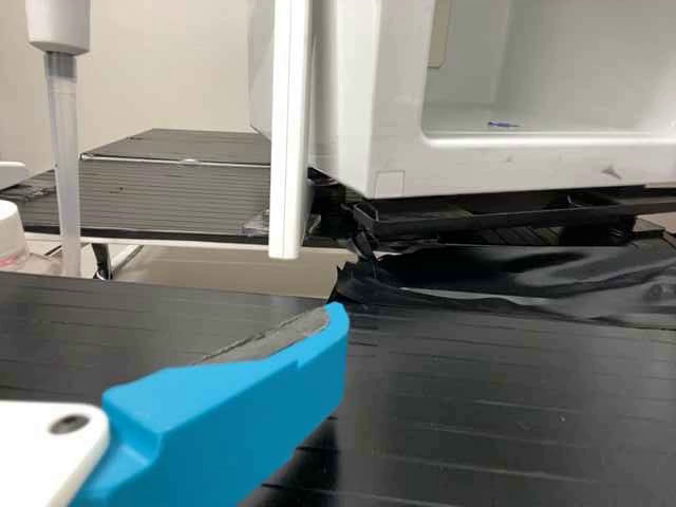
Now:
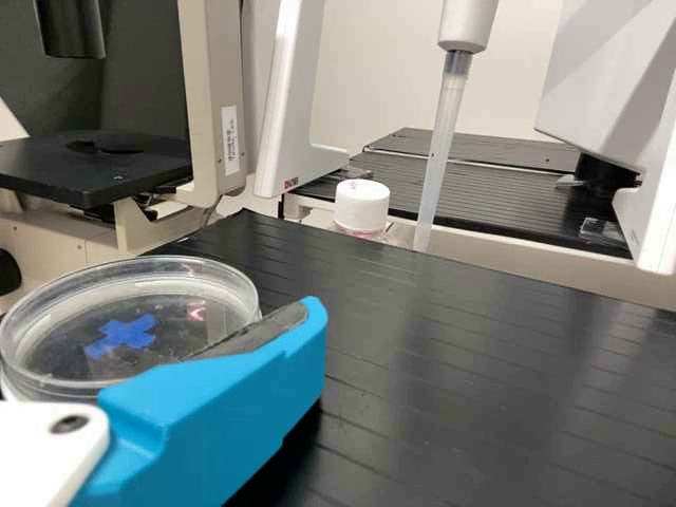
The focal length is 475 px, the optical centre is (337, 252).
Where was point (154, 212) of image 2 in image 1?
out of view
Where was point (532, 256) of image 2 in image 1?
[206, 255]
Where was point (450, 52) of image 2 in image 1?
[47, 53]
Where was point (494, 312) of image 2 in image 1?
[86, 333]
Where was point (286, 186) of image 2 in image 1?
out of view
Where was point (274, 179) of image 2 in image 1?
out of view
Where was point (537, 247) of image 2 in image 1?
[208, 247]
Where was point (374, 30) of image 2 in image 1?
[115, 25]
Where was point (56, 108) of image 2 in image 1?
out of view
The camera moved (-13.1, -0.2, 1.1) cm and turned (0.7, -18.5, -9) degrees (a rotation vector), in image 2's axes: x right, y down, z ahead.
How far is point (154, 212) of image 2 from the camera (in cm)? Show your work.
Match in image 1: out of view, so can't triangulate
Depth by eye ≈ 45.1 cm
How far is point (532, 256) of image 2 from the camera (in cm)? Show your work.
Match in image 1: (206, 255)
Lens distortion: small
Corrected for the turn = (206, 255) rotated by (-0.7, 18.5, 9) degrees = (363, 253)
Disparity in x = 363 - 532 = -169 px
Pixels from centre = 363 - 337 = 26 px
Depth = (focal length · move right - pixels from centre · move ahead) / disparity = (475 · (-13.1) - 26 · 1.1) / (-169) = (-6222.5 - 28.6) / (-169) = -6251.1 / (-169) = 37.0 cm
